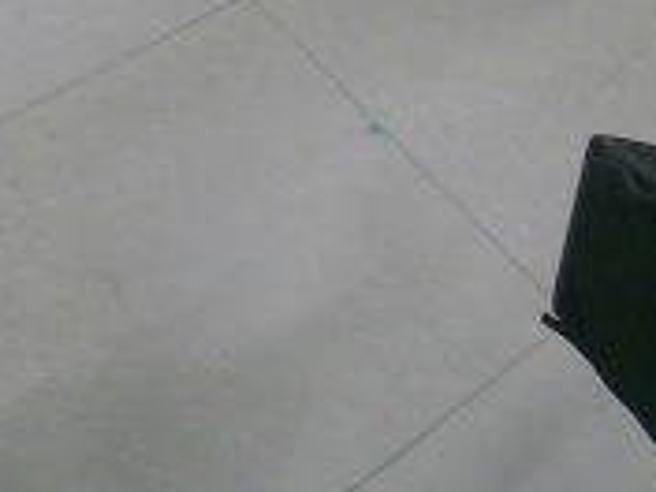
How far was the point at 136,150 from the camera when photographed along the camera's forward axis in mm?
150

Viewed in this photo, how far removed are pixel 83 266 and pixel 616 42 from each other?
122mm

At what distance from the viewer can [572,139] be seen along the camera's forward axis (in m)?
0.169

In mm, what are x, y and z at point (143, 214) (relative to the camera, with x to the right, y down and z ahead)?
(-34, -6, 144)

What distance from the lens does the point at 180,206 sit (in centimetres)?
14.6

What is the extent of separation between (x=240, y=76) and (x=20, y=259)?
5.8 cm

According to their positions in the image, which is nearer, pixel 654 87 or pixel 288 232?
pixel 288 232

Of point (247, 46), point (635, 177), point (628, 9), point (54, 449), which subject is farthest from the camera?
point (628, 9)

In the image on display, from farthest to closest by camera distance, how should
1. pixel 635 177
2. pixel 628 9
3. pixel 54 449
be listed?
pixel 628 9 > pixel 54 449 > pixel 635 177

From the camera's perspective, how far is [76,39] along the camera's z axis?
0.161 m

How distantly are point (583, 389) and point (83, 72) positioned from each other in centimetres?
10.9

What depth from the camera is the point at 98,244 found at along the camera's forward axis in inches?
5.49

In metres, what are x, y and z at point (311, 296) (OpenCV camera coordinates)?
(-0.003, 0.009, 0.142)

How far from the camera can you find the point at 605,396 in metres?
0.142

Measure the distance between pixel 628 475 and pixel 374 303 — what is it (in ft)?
0.155

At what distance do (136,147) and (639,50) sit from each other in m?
0.109

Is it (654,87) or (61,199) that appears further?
(654,87)

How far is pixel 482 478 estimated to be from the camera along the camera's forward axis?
0.131m

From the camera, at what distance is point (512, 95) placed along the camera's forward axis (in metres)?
0.172

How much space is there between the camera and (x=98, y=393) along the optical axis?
4.98 inches

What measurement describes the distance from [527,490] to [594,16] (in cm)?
10.7

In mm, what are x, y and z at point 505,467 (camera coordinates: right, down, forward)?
(27, 35, 133)

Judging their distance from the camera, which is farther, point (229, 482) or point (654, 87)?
point (654, 87)
